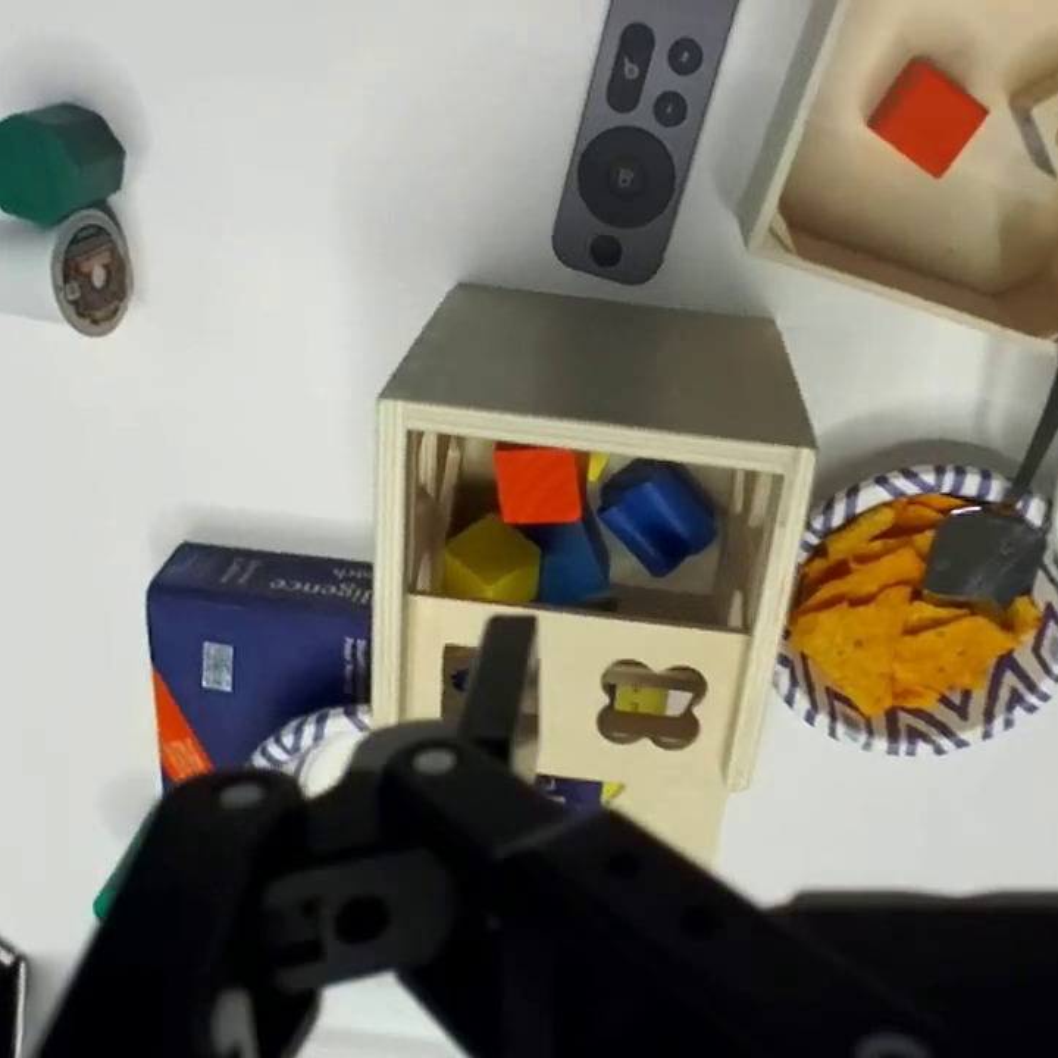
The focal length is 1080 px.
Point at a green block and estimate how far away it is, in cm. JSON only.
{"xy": [52, 156], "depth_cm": 39.6}
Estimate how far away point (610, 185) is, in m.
0.43
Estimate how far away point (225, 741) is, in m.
0.49
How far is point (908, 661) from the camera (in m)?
0.49
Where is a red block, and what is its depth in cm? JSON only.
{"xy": [926, 119], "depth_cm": 39.1}
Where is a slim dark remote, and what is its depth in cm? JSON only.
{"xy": [659, 53], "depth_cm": 40.8}
